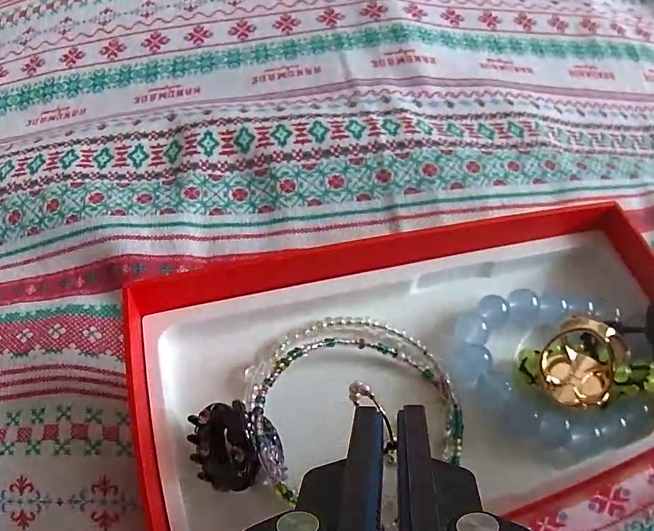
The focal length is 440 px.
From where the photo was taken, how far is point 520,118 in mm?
264

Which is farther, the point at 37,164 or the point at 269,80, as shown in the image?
the point at 269,80

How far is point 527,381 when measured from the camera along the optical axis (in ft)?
0.467

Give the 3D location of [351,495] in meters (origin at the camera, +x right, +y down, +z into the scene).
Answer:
(0.004, 0.041, 0.086)

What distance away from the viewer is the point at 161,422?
13.5 centimetres

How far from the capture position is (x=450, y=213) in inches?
8.80

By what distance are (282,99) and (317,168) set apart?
0.183 feet

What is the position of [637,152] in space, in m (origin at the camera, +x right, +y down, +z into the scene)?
(0.184, -0.070, 0.265)

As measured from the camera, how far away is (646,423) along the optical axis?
13.1 cm

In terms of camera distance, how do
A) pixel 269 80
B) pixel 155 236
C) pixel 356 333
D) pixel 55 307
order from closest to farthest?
pixel 356 333 → pixel 55 307 → pixel 155 236 → pixel 269 80

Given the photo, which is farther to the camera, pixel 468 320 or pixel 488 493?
pixel 468 320

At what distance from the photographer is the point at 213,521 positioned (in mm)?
122

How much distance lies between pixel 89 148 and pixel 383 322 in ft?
0.561

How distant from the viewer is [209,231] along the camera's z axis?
21.3 centimetres

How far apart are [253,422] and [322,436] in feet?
0.066

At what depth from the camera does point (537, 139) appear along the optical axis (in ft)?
0.834

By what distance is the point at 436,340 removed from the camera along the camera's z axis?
0.154 m

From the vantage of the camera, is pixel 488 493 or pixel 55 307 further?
pixel 55 307

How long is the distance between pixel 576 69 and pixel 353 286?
26.3 cm

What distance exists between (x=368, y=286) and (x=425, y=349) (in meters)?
0.027

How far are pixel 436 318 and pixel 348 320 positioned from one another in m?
0.028

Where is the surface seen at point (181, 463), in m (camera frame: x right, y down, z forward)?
(-0.041, 0.053, 0.130)

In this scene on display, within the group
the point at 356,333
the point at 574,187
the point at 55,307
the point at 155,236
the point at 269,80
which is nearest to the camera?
the point at 356,333
